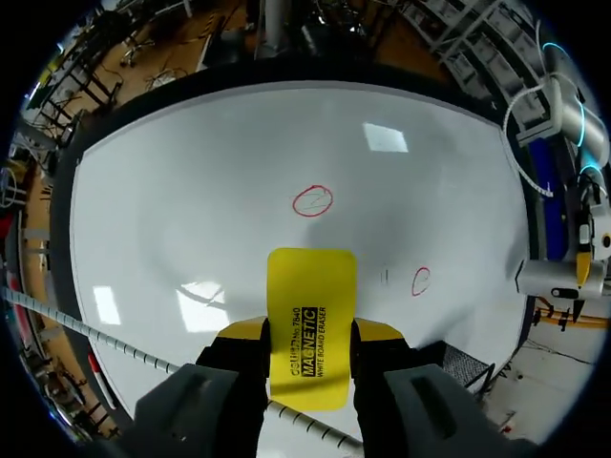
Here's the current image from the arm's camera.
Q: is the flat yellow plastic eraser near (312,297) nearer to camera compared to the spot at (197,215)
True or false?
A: True
